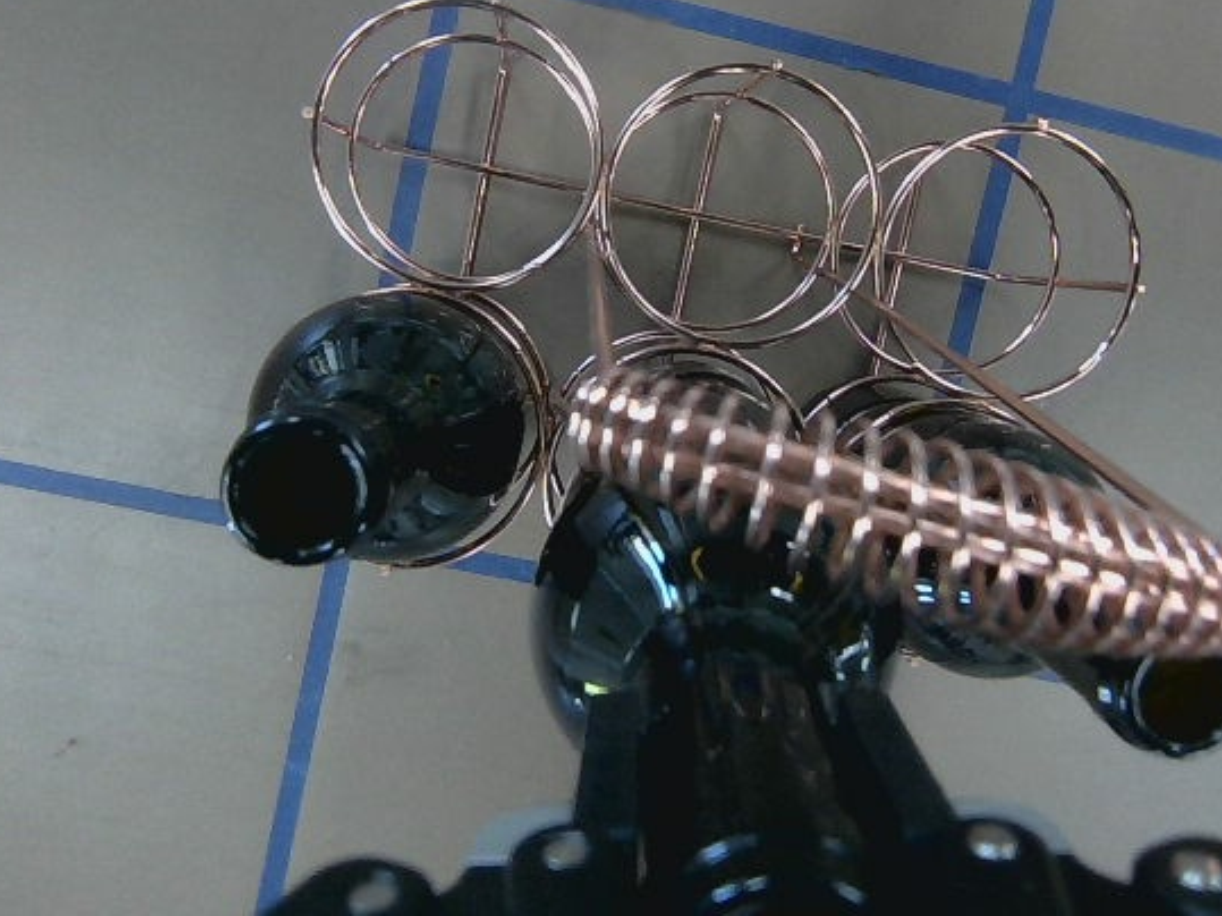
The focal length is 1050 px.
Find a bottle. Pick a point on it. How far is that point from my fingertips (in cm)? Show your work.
Where the fingertips would meet: at (739, 751), depth ≈ 16.0 cm
Bottle: at (393, 434), depth ≈ 20.9 cm
Forward = object depth − fingertip depth = 20.9 − 16.0 = 4.9 cm
Right of the fingertips ≈ -6.5 cm
Down from the fingertips ≈ -4.5 cm
Straight-line distance = √(forward² + right² + down²) = √(4.9² + (-6.5)² + (-4.5)²) = 9.3 cm
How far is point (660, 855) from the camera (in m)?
0.116
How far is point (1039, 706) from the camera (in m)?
0.480
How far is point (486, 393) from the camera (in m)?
0.271
